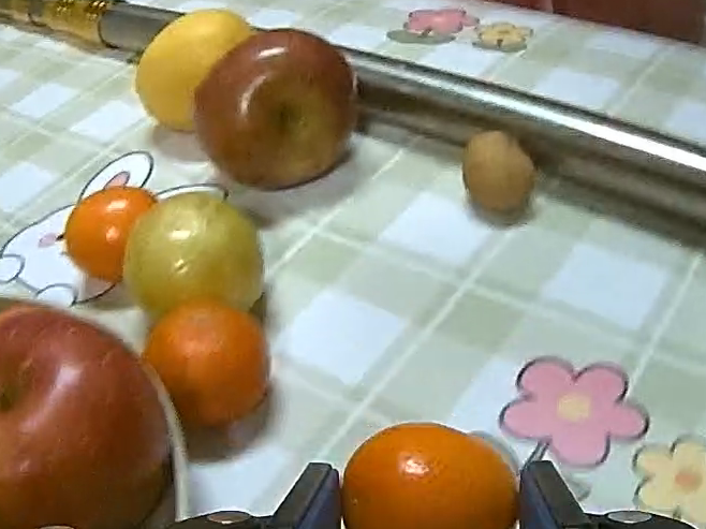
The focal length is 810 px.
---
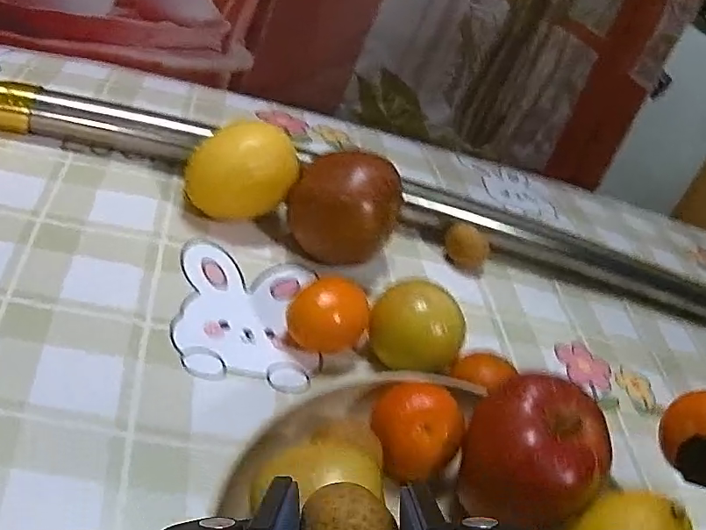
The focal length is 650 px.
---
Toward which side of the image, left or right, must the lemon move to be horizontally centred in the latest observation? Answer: right
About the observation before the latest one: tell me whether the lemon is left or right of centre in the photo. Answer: left
